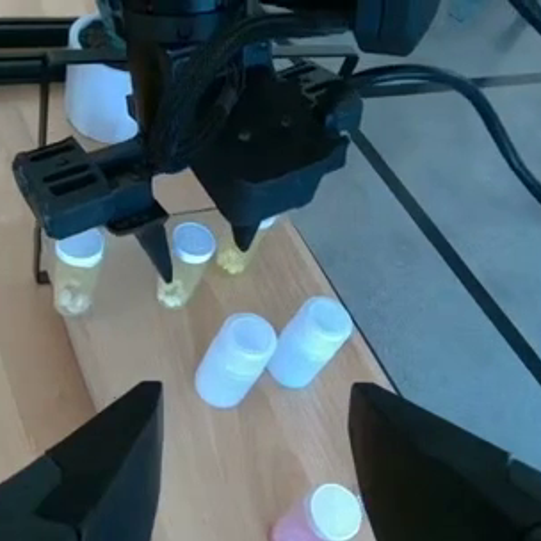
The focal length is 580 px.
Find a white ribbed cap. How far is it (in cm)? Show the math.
Pixel: (80, 250)
Edges: (60, 258), (104, 244)
Span in pixels = sqrt((104 - 60)**2 + (258 - 244)**2) = 46 px
Physical span ~ 2.6 cm
Distance from the camera = focal length * physical span / span in pixels = 580 * 2.6 / 46 = 32.8 cm
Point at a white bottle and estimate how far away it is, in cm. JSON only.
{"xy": [317, 331], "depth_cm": 33.4}
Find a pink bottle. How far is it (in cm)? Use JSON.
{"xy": [321, 522], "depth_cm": 26.7}
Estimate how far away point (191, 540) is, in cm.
30.7
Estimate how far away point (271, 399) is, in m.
0.367
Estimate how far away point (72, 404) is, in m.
0.381
